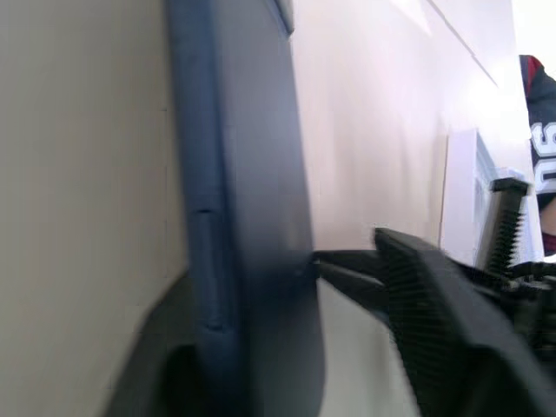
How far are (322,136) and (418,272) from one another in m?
0.093

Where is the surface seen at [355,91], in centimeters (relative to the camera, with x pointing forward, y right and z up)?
(18.0, 4.1, 6.3)

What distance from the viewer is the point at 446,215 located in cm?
24.0

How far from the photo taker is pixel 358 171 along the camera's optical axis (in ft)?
0.571

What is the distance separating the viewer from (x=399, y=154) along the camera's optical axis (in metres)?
0.212

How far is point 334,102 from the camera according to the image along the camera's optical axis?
0.538 feet

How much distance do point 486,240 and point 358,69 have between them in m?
0.109

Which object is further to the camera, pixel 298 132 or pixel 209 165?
pixel 298 132

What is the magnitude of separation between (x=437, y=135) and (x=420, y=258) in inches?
8.71

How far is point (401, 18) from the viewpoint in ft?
0.776

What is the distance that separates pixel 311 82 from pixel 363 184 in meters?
0.058

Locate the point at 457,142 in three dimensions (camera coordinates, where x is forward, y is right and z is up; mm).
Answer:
(262, 138, 53)

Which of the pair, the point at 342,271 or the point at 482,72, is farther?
the point at 482,72

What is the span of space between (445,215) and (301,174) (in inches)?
5.99

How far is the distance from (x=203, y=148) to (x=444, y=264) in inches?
2.19

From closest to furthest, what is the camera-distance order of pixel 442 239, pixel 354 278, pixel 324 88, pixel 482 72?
pixel 354 278, pixel 324 88, pixel 442 239, pixel 482 72

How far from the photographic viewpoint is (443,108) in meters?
0.281

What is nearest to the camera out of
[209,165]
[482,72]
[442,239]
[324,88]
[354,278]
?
[209,165]

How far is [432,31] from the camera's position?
281 mm

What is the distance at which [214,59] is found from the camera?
0.061 metres

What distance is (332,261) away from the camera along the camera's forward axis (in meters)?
0.122

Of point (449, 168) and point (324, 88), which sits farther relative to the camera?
point (449, 168)

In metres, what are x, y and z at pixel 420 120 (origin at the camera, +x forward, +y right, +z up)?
(0.242, 0.100, 0.064)
